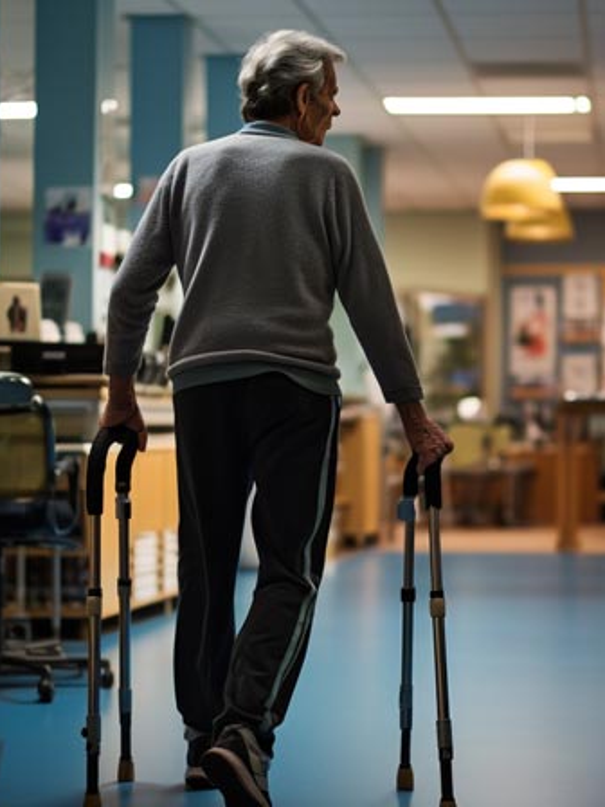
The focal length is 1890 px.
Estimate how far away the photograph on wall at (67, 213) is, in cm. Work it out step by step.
Opposite edges: (67, 186), (67, 248)
Real size ~ 28.6 cm
Size in pixels = 248 - 186 = 62 px
Depth = focal length * real size / size in pixels = 1890 * 28.6 / 62 = 871.8 cm
